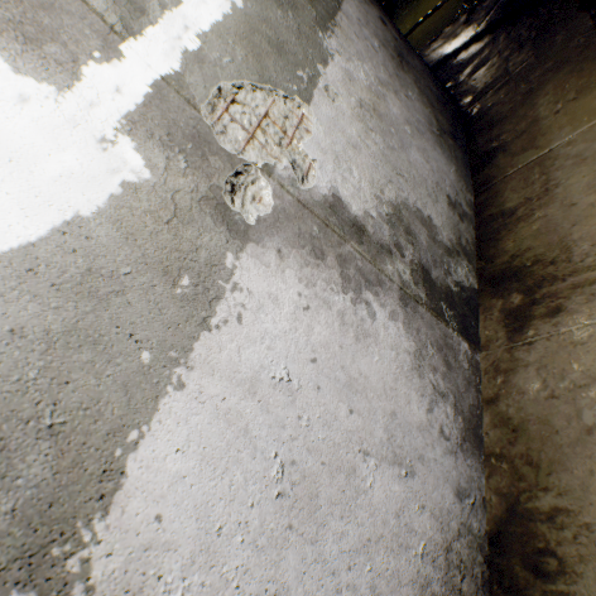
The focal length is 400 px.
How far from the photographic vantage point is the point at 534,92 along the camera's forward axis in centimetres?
277

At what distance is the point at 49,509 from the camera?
709 mm

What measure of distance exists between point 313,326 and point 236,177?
54 cm

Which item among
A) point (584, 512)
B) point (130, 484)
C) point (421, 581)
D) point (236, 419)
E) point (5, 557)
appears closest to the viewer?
point (5, 557)

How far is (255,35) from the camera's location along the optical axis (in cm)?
167

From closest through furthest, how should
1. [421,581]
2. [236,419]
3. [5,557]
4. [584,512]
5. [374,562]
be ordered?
[5,557]
[236,419]
[374,562]
[421,581]
[584,512]

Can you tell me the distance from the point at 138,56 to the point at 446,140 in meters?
2.22

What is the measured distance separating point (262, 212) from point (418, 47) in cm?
993

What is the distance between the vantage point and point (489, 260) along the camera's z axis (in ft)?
7.29

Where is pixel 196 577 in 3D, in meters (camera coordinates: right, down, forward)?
(-0.21, 0.57, 0.82)

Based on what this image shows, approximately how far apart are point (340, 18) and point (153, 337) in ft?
7.68

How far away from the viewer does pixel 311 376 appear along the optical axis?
3.97 feet

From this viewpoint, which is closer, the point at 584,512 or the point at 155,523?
the point at 155,523

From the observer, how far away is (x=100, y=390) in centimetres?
83

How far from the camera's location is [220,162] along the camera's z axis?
4.21ft

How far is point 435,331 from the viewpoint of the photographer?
175cm

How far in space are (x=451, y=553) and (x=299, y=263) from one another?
107 cm

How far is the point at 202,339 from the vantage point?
3.36 feet

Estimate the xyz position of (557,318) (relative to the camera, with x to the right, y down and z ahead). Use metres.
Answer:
(1.10, 0.09, 1.71)

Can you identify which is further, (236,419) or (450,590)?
(450,590)

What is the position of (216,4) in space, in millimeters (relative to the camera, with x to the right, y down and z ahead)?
(-312, -1126, 1558)

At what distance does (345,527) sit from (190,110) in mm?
1311
